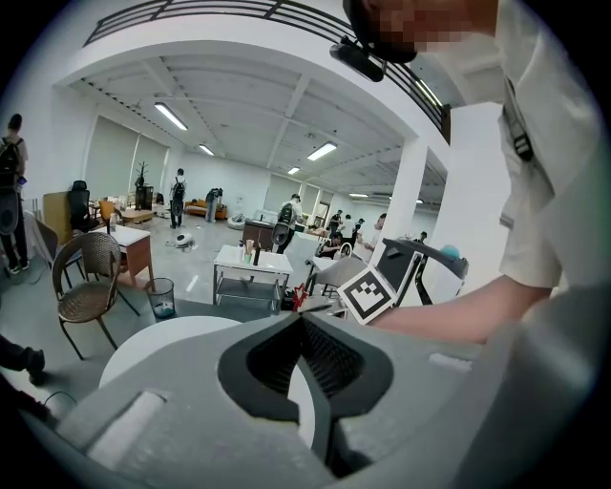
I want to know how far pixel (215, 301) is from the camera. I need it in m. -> roughly 1.244 m
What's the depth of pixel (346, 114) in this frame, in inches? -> roughly 65.5 in
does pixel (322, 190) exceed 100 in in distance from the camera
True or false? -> true
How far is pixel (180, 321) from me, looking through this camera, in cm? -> roughly 34.5 cm
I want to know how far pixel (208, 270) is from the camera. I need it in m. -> roughly 2.198 m
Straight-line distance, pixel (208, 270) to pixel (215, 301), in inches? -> roughly 47.6 in
